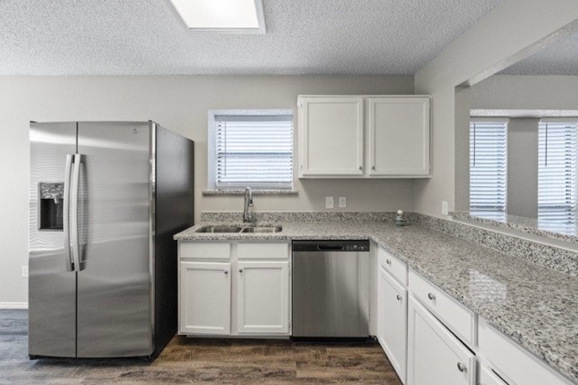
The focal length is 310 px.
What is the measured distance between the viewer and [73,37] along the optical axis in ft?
7.66

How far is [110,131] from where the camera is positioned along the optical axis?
2146 millimetres

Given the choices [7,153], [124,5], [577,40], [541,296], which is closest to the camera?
[541,296]

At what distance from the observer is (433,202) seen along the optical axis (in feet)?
8.95

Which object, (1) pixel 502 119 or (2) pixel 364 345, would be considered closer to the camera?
(2) pixel 364 345

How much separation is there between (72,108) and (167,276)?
2.08 metres

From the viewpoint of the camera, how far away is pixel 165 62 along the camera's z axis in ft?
9.17

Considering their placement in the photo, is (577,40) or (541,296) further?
(577,40)

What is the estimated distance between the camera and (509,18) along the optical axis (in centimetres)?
182

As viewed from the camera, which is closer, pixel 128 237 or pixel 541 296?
pixel 541 296

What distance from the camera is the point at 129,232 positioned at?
7.07 feet

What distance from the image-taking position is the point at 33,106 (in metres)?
3.12

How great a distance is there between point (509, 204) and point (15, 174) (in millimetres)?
5184

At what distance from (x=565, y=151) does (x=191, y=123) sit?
4.10 meters

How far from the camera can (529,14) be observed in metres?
1.66

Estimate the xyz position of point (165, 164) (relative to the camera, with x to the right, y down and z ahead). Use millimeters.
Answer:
(-949, -215, 2381)

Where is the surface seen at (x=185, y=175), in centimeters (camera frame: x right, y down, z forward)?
(-95, -16, 285)

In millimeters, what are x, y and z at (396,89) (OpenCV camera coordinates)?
(1084, -1034, 3113)

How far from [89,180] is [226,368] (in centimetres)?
162

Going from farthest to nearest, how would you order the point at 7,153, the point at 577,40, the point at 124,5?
the point at 7,153 > the point at 577,40 > the point at 124,5

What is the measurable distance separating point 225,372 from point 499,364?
1.71 m

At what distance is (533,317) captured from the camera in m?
0.96

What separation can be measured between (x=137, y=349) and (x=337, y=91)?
278cm
